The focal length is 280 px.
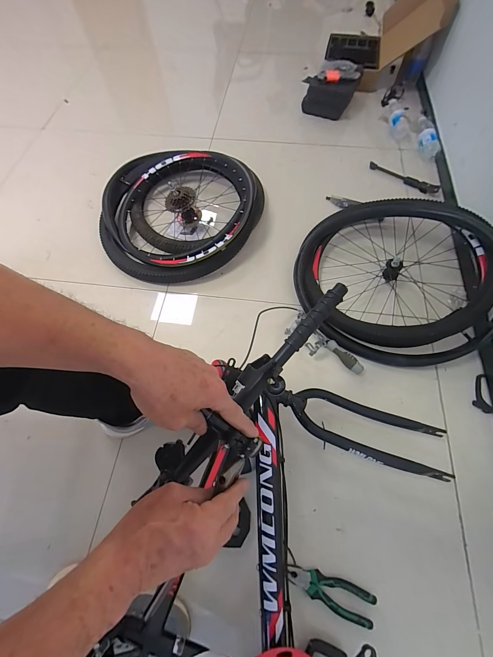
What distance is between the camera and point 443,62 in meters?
1.063

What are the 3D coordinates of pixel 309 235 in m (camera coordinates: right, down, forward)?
(0.199, -0.293, 0.873)

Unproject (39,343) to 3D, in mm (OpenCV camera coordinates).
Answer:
(-169, 12, 226)

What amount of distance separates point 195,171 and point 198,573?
4.178 ft

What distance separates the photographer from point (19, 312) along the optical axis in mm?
220

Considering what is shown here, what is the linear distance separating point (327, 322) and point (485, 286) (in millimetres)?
390

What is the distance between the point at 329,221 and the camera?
885 mm

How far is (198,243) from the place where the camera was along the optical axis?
91.1 cm

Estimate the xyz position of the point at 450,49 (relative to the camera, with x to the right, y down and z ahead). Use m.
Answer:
(0.758, -1.039, 1.030)

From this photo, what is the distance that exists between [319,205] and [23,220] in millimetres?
1117

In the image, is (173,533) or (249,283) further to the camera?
(249,283)

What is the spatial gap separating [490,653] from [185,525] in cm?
69.3

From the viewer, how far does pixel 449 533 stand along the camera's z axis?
1.951 ft

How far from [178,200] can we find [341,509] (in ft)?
3.145

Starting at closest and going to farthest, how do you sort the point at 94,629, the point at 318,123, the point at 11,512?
the point at 94,629 → the point at 11,512 → the point at 318,123

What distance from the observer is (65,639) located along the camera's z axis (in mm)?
197

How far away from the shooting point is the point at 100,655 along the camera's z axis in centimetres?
41.8

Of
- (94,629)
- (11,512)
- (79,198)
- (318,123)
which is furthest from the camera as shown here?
(318,123)

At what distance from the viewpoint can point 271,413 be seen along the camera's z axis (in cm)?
59.7

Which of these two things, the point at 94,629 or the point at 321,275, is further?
the point at 321,275

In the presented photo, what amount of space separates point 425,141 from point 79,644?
148.7 centimetres

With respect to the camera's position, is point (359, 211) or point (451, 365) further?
point (359, 211)

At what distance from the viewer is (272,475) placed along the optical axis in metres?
0.545
